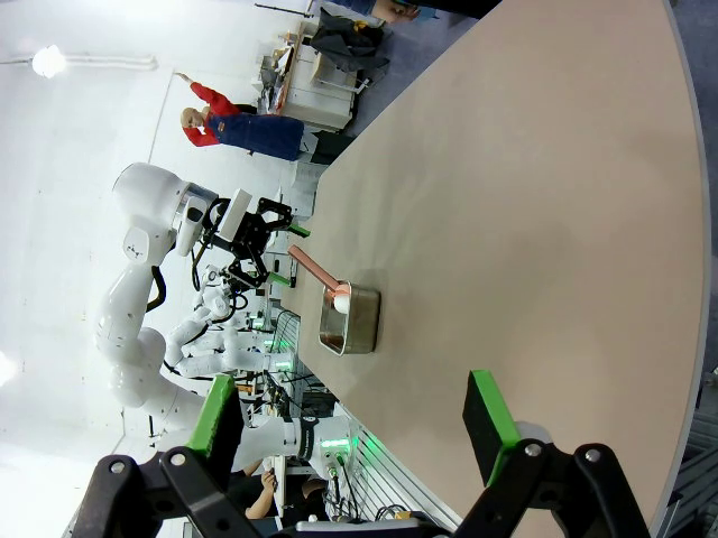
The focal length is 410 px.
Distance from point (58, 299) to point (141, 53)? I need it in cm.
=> Roughly 331.0 cm.
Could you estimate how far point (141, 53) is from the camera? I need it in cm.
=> I'd estimate 413.1 cm.
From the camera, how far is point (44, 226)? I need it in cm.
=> 401.8 cm from the camera.
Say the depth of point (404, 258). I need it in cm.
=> Somewhere near 60.3 cm.
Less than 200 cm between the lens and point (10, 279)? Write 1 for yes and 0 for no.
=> 0
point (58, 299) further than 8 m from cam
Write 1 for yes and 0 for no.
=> 0
